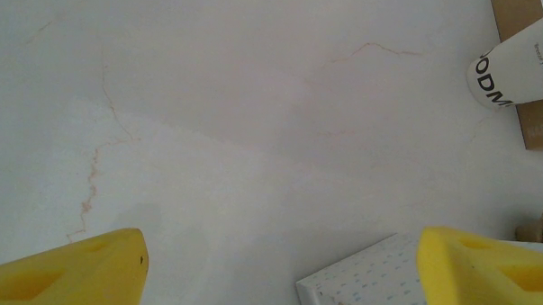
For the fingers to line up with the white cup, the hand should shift 23.7 cm right.
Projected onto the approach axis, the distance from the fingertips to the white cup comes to 26.2 cm.
